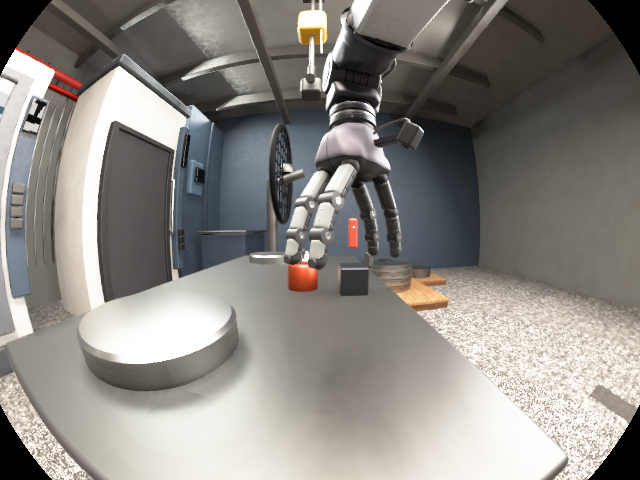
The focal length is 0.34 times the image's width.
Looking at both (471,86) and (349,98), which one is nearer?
(349,98)

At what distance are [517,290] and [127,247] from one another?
19.025ft

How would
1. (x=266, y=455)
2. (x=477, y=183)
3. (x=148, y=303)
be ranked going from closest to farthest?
(x=266, y=455) < (x=148, y=303) < (x=477, y=183)

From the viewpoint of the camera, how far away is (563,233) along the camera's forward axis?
7.147 feet

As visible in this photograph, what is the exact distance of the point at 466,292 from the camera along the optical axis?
9.536 ft

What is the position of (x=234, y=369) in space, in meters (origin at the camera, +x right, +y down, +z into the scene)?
(-0.129, 0.195, 0.269)

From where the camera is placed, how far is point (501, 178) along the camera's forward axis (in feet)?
12.948

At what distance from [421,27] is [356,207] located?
5.034 m

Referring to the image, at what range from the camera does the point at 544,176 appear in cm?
254.5

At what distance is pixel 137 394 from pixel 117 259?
8.508 feet

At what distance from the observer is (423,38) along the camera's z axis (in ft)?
6.989

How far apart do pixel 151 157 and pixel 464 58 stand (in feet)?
17.598

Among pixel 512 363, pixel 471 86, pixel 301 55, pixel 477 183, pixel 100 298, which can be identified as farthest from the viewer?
pixel 477 183

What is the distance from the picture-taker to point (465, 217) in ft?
16.461

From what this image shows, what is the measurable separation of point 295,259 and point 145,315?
1.061 ft

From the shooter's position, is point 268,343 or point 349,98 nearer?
point 349,98

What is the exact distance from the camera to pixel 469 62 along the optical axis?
234.5cm

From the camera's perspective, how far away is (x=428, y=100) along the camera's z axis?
389.8 cm

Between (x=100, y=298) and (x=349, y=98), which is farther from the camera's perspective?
(x=100, y=298)

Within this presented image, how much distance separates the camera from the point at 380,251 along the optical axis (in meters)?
5.099

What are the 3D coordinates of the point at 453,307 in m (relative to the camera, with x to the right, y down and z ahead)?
(1.749, 0.884, 2.377)

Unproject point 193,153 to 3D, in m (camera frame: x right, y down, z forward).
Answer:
(-2.555, -1.747, 3.628)

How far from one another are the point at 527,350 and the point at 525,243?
364.2cm
